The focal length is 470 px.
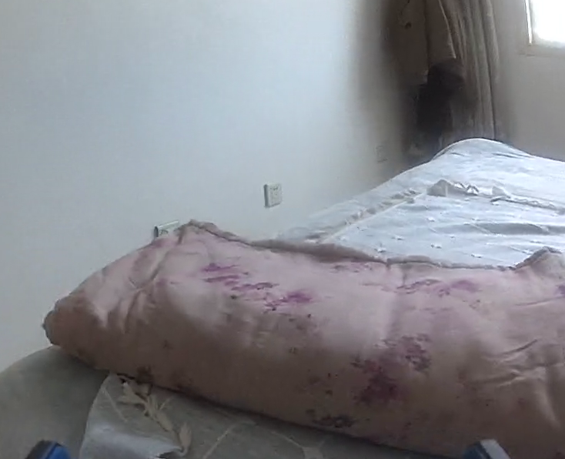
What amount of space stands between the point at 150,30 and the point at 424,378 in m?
1.279

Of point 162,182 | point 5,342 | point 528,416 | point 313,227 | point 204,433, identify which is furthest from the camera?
point 162,182

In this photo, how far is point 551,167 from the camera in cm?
137.4

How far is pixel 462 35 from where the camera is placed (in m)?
2.168

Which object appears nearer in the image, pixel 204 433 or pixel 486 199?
pixel 204 433

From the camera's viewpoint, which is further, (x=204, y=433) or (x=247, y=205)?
(x=247, y=205)

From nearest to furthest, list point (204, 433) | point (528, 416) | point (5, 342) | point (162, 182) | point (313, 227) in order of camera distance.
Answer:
1. point (528, 416)
2. point (204, 433)
3. point (313, 227)
4. point (5, 342)
5. point (162, 182)

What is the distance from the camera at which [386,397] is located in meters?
0.361

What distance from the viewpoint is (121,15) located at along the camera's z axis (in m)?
1.204

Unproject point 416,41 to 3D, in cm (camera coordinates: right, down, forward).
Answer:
(66.2, -96.1, 216.3)

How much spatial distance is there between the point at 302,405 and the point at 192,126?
122.1 centimetres

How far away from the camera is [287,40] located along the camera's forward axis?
5.751 ft

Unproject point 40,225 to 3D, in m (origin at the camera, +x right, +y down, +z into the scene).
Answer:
(-0.627, -0.032, 1.118)

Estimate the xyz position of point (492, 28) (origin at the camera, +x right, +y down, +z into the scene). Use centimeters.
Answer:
(112.2, -113.8, 222.1)

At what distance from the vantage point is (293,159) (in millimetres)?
1863

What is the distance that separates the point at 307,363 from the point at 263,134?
1.404 metres

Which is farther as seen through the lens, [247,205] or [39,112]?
[247,205]

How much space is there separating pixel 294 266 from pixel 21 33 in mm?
963

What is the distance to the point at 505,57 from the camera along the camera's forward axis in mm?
2341

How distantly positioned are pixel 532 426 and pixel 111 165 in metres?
1.216

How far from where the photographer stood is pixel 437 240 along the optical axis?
788 mm

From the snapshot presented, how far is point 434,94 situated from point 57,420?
7.926ft

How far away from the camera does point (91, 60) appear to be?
3.816 feet
